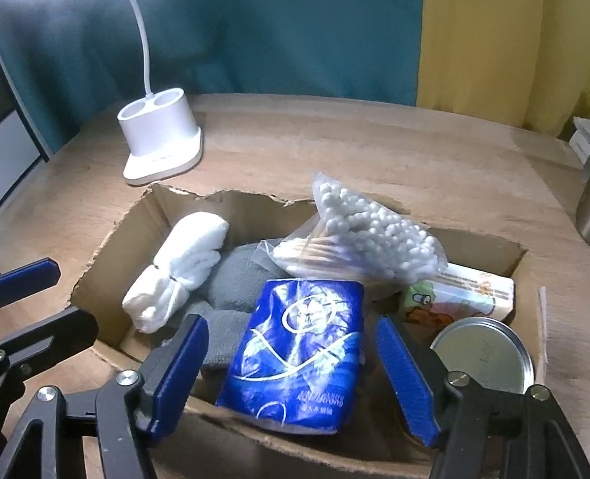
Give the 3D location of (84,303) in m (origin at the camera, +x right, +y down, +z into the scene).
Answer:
(-0.136, 0.042, 0.159)

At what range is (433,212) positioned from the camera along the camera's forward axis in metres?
0.247

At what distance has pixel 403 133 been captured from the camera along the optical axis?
33.1cm

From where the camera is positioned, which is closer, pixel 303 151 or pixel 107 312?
pixel 107 312

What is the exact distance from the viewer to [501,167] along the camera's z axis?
27.5 centimetres

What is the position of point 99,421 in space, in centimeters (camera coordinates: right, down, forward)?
(-4.7, 4.4, 5.2)

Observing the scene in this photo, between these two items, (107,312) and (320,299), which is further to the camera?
(107,312)

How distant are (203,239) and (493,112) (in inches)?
15.78

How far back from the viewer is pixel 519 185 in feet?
0.832

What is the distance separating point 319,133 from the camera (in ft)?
1.137

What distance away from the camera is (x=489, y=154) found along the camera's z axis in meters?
0.292

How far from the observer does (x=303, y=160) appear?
31.5cm

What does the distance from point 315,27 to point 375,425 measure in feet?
1.380

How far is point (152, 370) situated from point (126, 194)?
0.297m

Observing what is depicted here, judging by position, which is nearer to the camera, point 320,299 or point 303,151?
point 320,299

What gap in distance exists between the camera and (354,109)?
1.251 ft

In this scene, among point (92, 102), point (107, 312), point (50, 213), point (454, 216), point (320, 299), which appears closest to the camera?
point (320, 299)

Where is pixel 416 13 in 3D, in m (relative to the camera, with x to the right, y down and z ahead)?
(0.145, -0.269, 0.263)

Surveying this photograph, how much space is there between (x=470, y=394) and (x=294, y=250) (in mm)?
121

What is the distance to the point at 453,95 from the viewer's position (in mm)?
336

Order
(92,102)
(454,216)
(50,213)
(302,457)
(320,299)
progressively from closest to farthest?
(302,457), (320,299), (454,216), (50,213), (92,102)

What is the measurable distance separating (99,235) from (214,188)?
137 mm

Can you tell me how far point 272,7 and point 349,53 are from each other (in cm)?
12.1
